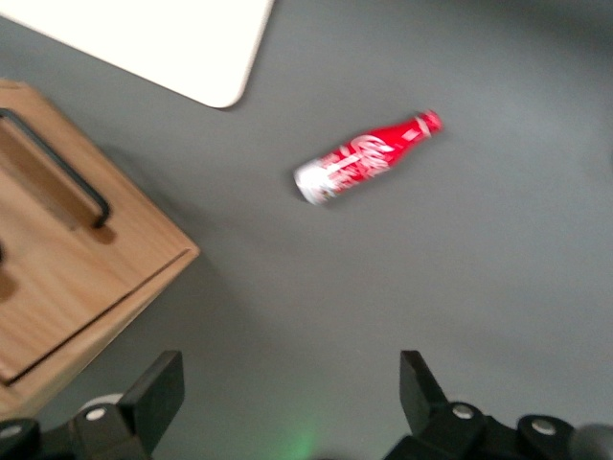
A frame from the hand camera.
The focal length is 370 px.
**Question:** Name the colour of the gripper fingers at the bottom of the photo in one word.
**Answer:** Black

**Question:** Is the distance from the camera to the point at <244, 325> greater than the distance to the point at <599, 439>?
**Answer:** yes

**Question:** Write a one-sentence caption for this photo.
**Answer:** A red and white bottle lies on a grey surface near a wooden piece with a black handle, with gripper fingers in the foreground.

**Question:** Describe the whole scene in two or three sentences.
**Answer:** A red and white bottle lies on its side on a plain grey surface. To the left is a wooden piece with a black handle, and a flat white object with a rounded corner is partly visible at the top left. Black gripper fingers reach in from the bottom edge.

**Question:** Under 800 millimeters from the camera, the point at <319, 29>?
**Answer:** yes

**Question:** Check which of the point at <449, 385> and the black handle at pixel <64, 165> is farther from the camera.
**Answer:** the point at <449, 385>

